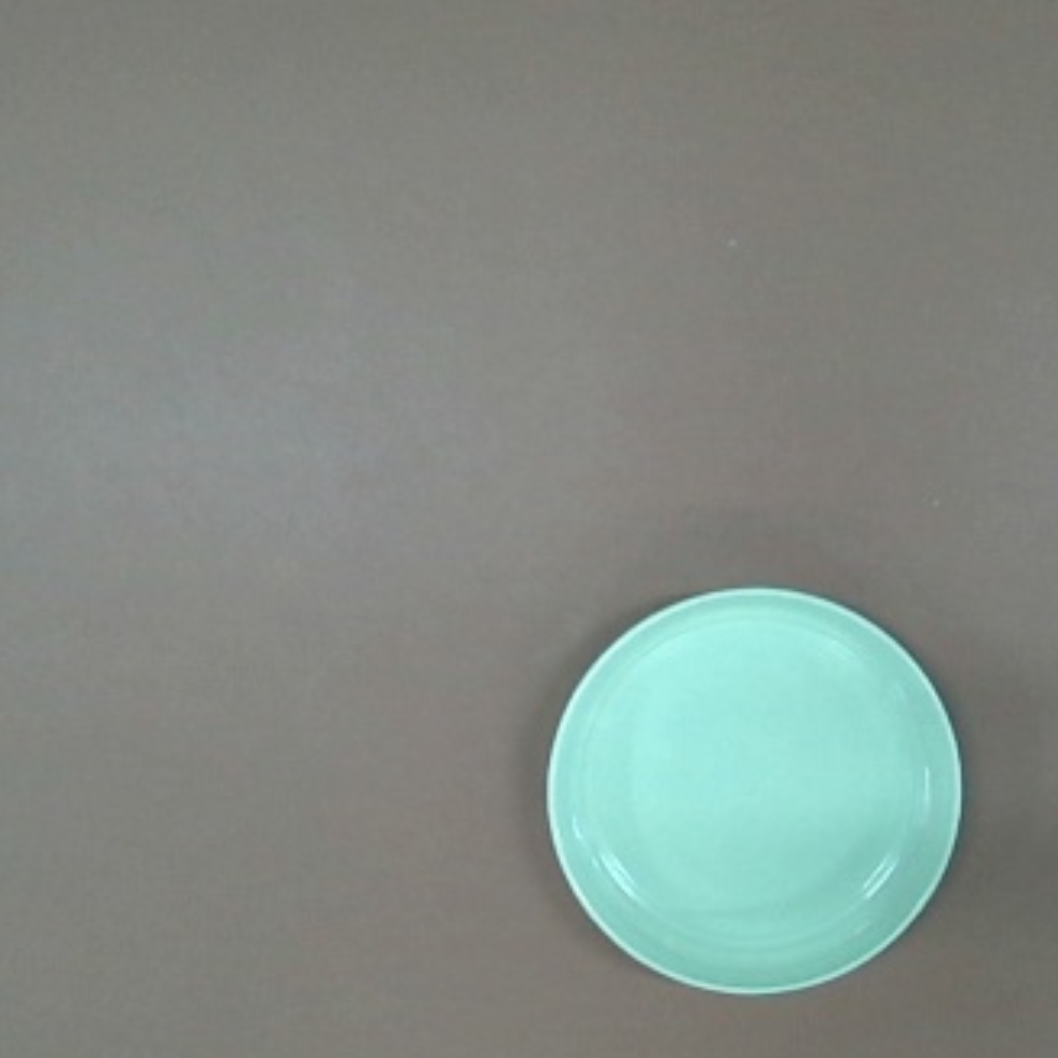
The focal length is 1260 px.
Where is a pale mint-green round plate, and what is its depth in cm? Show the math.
Position in the image: (755, 761)
Endpoints: (548, 791), (959, 791)
Span in the image = 959 - 548 = 411 px
Physical span ≈ 19.9 cm
Depth = focal length · physical span / span in the image = 1260 · 19.9 / 411 = 61.0 cm
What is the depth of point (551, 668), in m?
0.63
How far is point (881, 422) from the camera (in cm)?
61.3
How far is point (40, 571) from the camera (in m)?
0.62
